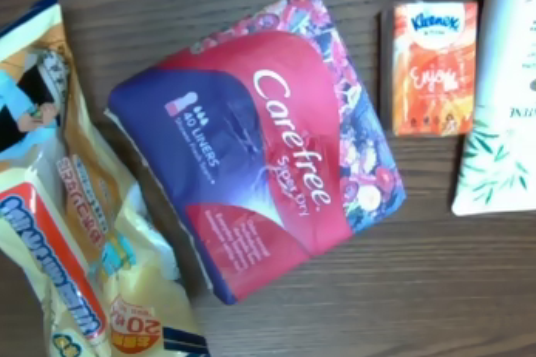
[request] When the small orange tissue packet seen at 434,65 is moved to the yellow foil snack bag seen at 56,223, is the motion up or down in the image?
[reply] down
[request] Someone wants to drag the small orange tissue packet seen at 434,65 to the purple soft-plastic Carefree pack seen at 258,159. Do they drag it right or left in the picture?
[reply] left
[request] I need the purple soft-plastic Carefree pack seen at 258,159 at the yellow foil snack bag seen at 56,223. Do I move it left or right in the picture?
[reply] left
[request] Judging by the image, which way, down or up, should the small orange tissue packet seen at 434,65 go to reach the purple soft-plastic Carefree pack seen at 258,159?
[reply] down
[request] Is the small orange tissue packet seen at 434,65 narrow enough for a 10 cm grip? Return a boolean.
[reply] true
